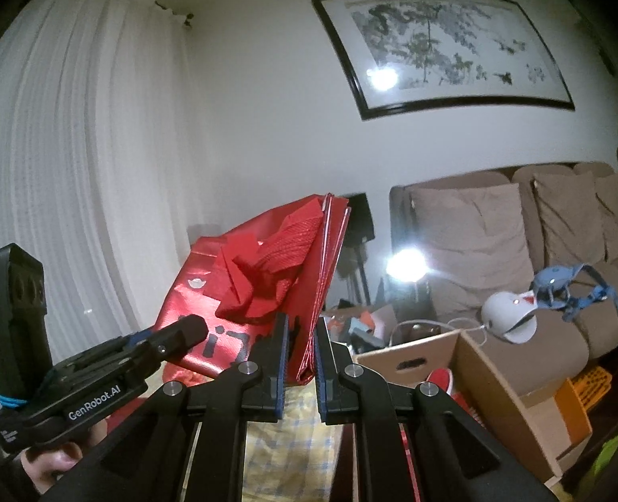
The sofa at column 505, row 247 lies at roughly 762 millimetres from the camera.
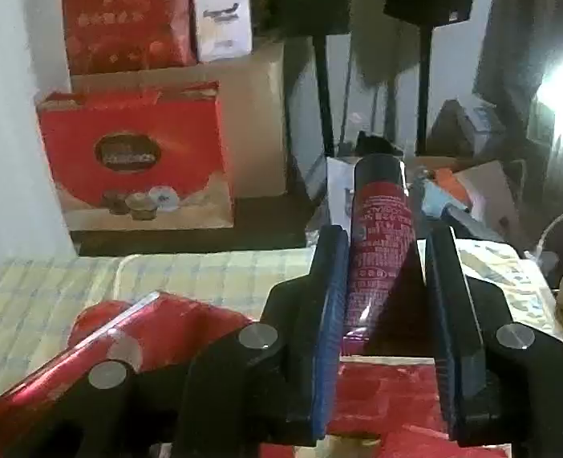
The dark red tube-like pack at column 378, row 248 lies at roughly 118 millimetres from the camera.
